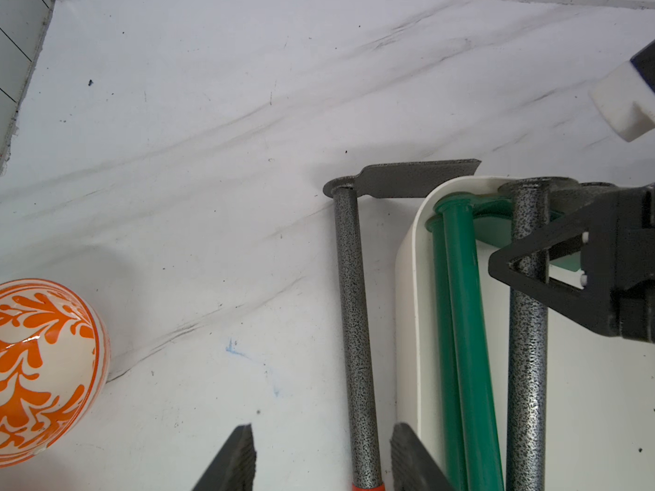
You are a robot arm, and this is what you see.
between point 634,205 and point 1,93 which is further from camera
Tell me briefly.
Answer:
Of point 634,205 and point 1,93, the one sitting further away is point 1,93.
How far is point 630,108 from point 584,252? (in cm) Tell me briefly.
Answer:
The actual distance between point 630,108 and point 584,252 is close to 7.3 cm.
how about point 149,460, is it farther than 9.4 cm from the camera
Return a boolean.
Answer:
True
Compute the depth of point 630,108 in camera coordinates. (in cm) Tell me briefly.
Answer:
The camera sees point 630,108 at a depth of 17.5 cm.
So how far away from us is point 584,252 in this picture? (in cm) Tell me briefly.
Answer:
Seen from the camera, point 584,252 lies at a depth of 17.3 cm.
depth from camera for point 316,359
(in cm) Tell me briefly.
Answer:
Point 316,359 appears at a camera distance of 26.8 cm.
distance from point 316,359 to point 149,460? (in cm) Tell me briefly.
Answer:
The actual distance between point 316,359 and point 149,460 is close to 15.1 cm.
